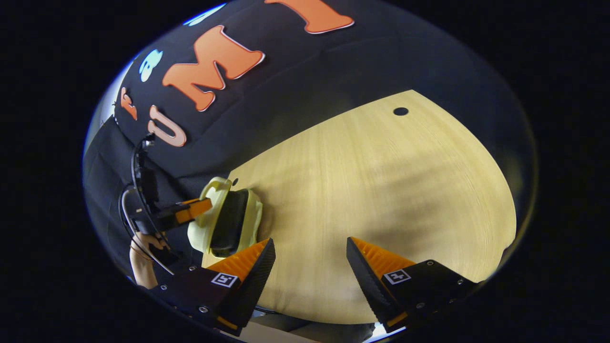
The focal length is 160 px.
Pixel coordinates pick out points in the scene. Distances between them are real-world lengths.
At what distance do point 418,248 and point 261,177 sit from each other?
0.61 metres

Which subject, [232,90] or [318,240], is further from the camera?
[232,90]

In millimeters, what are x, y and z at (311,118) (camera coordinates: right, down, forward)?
(26, -257, 568)

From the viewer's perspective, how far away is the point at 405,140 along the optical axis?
0.34 meters

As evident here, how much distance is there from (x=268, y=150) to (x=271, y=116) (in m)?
0.23

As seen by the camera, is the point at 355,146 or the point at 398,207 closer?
the point at 398,207

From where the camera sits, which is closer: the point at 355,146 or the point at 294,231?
the point at 294,231

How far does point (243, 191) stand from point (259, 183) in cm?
15.0

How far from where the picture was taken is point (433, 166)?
260mm

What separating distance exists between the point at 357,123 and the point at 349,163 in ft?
0.64

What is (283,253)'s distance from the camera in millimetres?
355

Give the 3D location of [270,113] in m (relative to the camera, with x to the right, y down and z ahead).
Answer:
(-0.134, -0.271, 0.535)

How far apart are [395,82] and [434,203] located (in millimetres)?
483

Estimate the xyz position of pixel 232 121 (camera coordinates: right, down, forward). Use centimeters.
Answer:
(-30.2, -25.5, 54.6)

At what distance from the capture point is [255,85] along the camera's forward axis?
1.352ft

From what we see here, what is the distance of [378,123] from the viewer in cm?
43.4

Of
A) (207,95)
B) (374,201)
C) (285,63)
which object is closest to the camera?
(374,201)

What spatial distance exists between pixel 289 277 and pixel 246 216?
0.23 m

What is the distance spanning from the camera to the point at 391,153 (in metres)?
0.35

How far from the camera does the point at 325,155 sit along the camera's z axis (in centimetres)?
48.9

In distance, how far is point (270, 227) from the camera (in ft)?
1.44

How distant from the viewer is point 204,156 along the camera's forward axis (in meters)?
0.72

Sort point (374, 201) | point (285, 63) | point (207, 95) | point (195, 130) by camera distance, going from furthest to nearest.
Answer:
point (195, 130) > point (207, 95) > point (285, 63) > point (374, 201)
